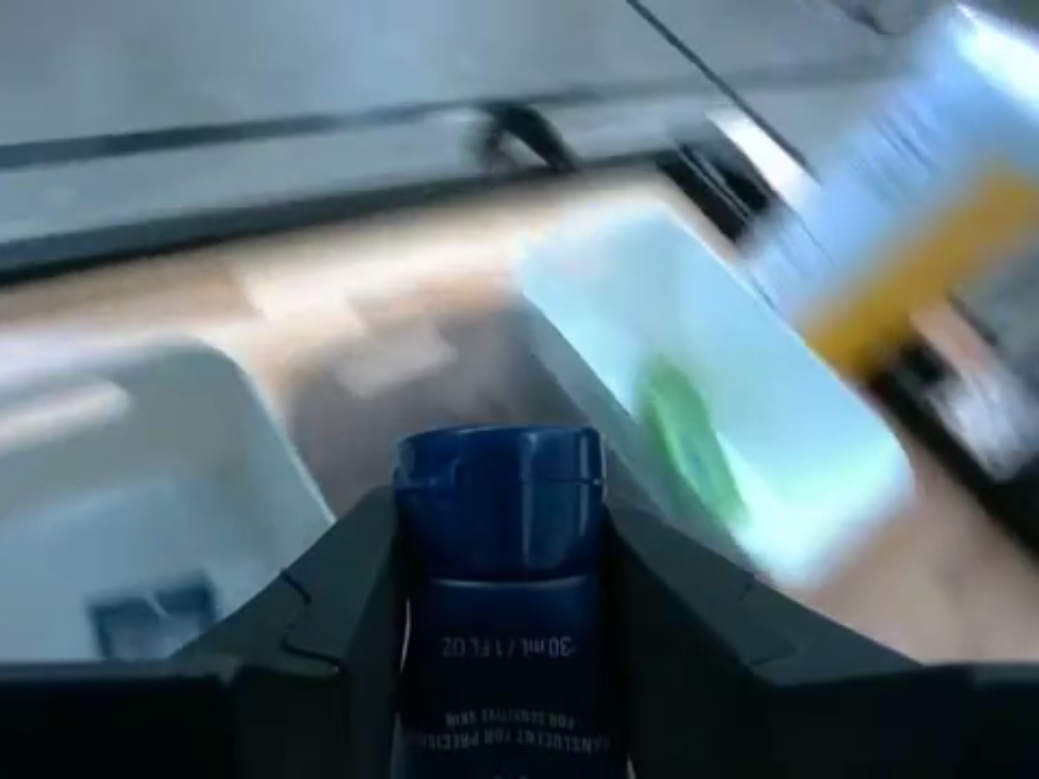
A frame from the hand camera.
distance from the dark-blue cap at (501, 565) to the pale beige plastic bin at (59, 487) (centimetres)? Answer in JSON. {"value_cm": 26.3}
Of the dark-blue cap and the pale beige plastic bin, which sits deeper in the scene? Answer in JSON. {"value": "pale beige plastic bin"}
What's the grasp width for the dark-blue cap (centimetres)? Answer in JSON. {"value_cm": 1.8}
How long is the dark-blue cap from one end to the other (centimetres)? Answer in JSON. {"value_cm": 2.5}
